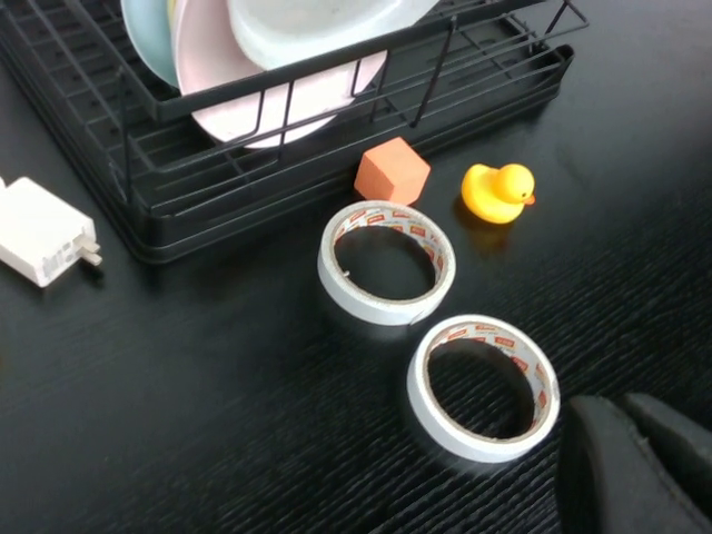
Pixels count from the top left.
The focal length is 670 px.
> Does the orange cube at (392, 175) have a width larger than 10 cm? (Y/N)
N.
> Exceeds 2 cm in width: the toy duck at (495, 194)? (Y/N)
Y.
> Does the tape roll at (465, 444) surpass 17 cm in width? (Y/N)
N.
> depth of the tape roll at (465, 444)
39.2 cm.
> The plate at (211, 60) from the toy duck at (495, 194), distance?
22.7 cm.
